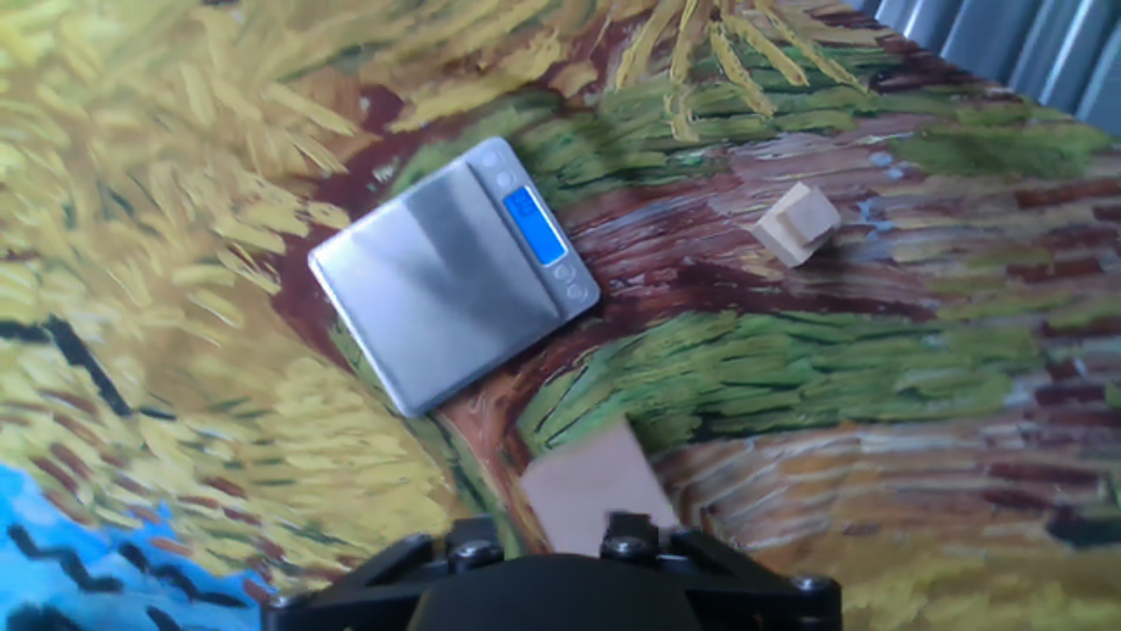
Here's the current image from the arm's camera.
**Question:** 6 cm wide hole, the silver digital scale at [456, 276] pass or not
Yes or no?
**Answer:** No.

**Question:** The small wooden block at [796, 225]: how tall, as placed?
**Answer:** It's 4.8 cm tall.

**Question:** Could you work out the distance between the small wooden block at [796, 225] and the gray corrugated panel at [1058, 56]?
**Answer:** Roughly 18.5 cm.

